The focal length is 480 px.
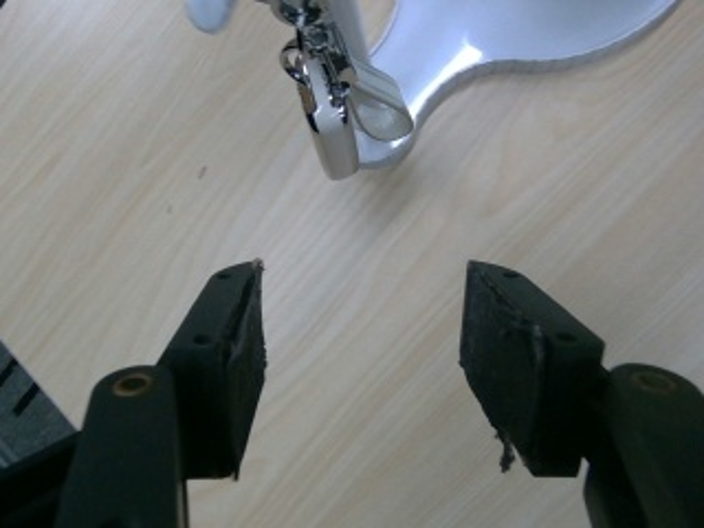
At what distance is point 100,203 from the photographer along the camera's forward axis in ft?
1.04

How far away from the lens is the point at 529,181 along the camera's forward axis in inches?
10.77

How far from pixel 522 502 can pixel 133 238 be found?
0.29 meters

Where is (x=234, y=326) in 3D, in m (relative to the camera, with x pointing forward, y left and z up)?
(0.080, 0.020, -0.011)

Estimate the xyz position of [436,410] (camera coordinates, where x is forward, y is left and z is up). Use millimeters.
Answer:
(279, -49, -85)

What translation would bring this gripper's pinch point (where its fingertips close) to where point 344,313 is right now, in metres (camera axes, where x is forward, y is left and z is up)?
(0.175, 0.008, -0.022)

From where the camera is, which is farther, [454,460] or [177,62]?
[177,62]

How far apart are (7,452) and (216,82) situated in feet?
3.62

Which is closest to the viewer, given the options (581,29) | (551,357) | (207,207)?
(551,357)

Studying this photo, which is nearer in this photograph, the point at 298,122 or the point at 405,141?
the point at 405,141

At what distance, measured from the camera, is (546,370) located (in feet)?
0.24

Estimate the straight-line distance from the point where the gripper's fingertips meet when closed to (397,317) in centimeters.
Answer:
17.3

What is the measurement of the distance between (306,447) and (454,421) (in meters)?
0.09

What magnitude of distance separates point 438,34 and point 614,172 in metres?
0.12

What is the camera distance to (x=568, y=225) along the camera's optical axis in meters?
0.27

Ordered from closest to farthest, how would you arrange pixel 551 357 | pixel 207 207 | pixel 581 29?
pixel 551 357, pixel 581 29, pixel 207 207

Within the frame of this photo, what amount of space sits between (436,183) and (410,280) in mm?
59

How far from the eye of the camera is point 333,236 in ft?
0.95

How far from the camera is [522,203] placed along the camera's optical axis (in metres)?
0.27

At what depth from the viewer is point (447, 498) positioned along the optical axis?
0.28 meters

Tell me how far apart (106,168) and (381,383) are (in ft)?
0.76

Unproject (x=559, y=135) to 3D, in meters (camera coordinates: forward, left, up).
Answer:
(0.272, -0.115, 0.072)

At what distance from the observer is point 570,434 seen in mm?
76

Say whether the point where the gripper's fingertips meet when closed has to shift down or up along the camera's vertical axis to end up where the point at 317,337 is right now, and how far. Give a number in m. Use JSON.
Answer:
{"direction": "down", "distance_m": 0.037}

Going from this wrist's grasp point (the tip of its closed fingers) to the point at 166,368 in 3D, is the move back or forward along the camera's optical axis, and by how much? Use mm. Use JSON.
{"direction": "back", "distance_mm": 45}

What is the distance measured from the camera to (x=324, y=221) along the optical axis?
29.2cm
